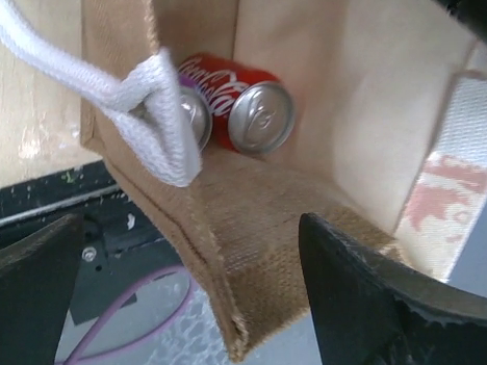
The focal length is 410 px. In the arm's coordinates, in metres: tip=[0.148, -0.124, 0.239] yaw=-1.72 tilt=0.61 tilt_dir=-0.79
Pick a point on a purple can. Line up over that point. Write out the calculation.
Purple can: pixel (195, 105)
Spot straight below the gripper: (190, 221)
Error right in the image ≈ 0.048 m
Error up in the image ≈ 0.012 m
Image right, in the arm's axes = (cos(yaw), sin(yaw)) = (cos(-1.72), sin(-1.72)) = (-0.149, -0.989)
Image up, in the arm's axes = (-sin(yaw), cos(yaw)) = (0.989, -0.149)
Move = error right · image right + error up · image up = 0.048 · (-0.149, -0.989) + 0.012 · (0.989, -0.149) = (0.005, -0.049) m
Goal = tip + move = (0.148, -0.124) + (0.005, -0.049) = (0.153, -0.173) m
Distance to move = √(0.005² + (-0.049)²) = 0.049 m
Lined up to begin with (within 0.02 m)? 0.049 ≥ 0.02, so no
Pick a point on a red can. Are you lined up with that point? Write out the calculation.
Red can: pixel (251, 107)
Spot straight below the gripper: (190, 221)
Error right in the image ≈ 0.088 m
Error up in the image ≈ 0.008 m
Image right, in the arm's axes = (cos(yaw), sin(yaw)) = (cos(-1.72), sin(-1.72)) = (-0.149, -0.989)
Image up, in the arm's axes = (-sin(yaw), cos(yaw)) = (0.989, -0.149)
Move = error right · image right + error up · image up = 0.088 · (-0.149, -0.989) + 0.008 · (0.989, -0.149) = (-0.005, -0.088) m
Goal = tip + move = (0.148, -0.124) + (-0.005, -0.088) = (0.143, -0.212) m
Distance to move = √((-0.005)² + (-0.088)²) = 0.088 m
Lined up (within 0.02 m)? 0.088 ≥ 0.02, so no
